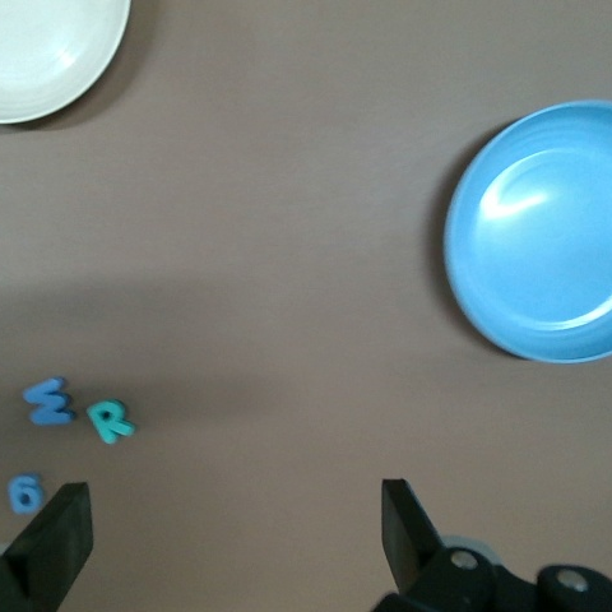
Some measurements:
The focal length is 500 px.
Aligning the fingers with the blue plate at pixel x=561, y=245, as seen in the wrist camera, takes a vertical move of 3.3 inches up.
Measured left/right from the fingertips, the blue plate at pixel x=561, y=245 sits 9.7 inches right.
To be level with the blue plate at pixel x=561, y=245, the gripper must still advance 9.3 inches.
